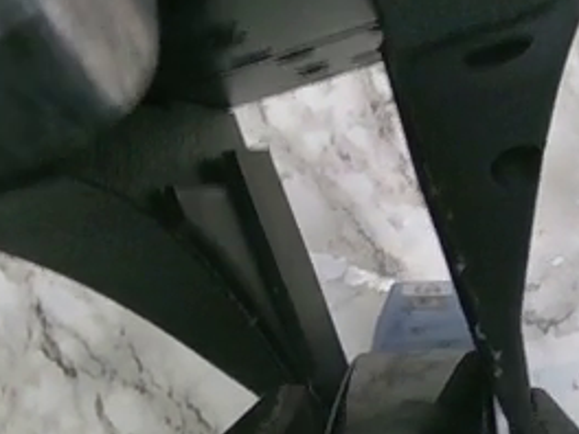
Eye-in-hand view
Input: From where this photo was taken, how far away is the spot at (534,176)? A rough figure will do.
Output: 13 centimeters.
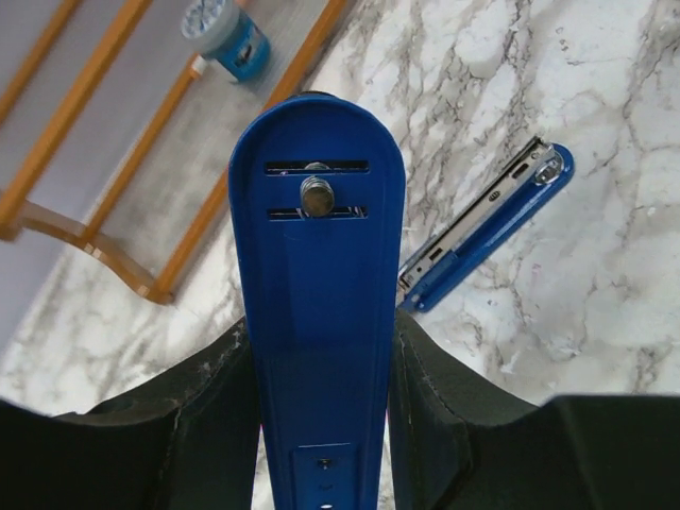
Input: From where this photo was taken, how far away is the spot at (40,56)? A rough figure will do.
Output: 45 centimeters.
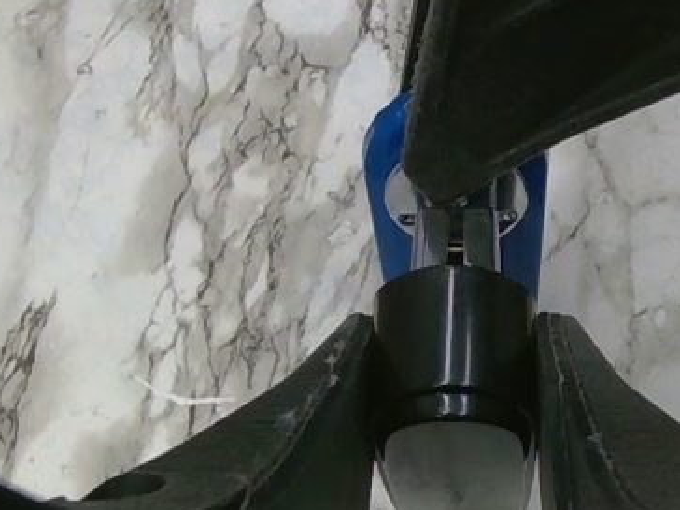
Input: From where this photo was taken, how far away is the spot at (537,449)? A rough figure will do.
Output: 13 centimeters.
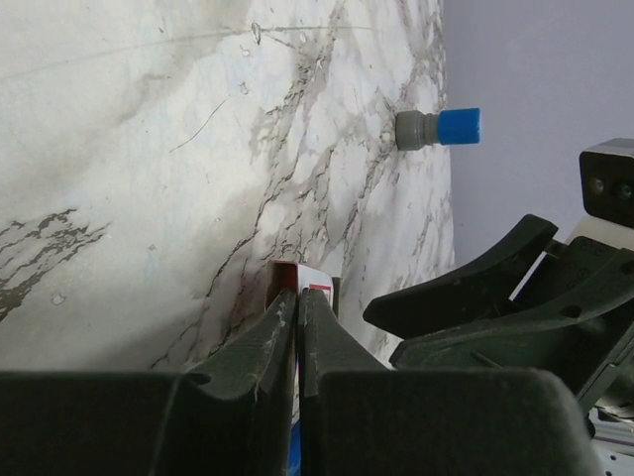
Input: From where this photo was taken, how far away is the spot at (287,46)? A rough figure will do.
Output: 19 centimeters.
